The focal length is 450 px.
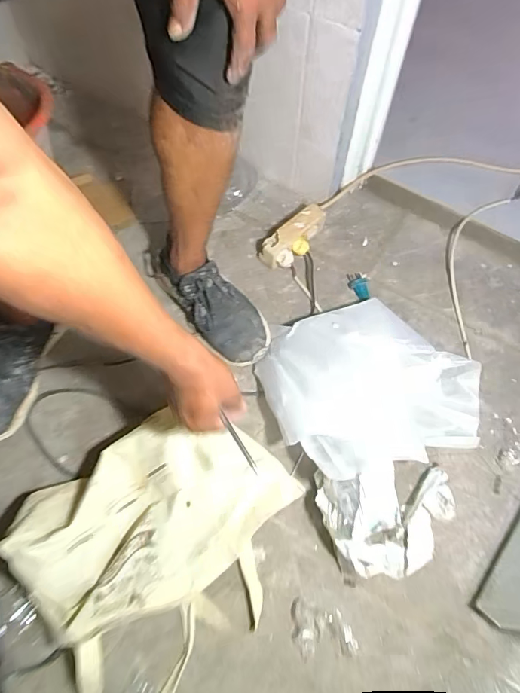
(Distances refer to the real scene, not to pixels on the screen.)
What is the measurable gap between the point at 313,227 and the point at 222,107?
16.18 inches

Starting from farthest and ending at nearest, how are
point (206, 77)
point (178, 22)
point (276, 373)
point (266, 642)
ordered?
point (276, 373) > point (266, 642) > point (206, 77) > point (178, 22)

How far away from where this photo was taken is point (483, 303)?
875 millimetres

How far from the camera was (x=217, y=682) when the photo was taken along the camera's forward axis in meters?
0.57

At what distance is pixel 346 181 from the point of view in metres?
0.98

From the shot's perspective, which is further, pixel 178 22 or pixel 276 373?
pixel 276 373

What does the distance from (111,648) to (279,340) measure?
0.50 m

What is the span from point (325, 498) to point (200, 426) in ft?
0.81

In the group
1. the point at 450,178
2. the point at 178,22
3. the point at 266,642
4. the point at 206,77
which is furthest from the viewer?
the point at 450,178

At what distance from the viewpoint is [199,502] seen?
65.9 centimetres

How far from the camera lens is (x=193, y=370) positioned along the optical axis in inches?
17.87

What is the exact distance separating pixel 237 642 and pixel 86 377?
18.60 inches

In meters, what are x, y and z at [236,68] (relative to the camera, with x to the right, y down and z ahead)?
(-0.025, -0.296, 0.475)

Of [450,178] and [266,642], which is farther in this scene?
[450,178]

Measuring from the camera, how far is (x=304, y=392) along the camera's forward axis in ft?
2.27

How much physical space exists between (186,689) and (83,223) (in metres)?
0.58

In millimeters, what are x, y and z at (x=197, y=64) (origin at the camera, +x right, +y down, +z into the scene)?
(-67, -305, 481)

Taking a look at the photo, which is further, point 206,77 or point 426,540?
point 426,540

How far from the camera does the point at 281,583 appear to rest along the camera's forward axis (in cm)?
63.1

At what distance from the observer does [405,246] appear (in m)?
0.94

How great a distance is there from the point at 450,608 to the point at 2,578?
2.042 feet

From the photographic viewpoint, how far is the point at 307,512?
0.68 metres

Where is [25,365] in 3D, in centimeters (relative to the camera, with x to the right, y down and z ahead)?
(-38.6, 3.2, 73.3)
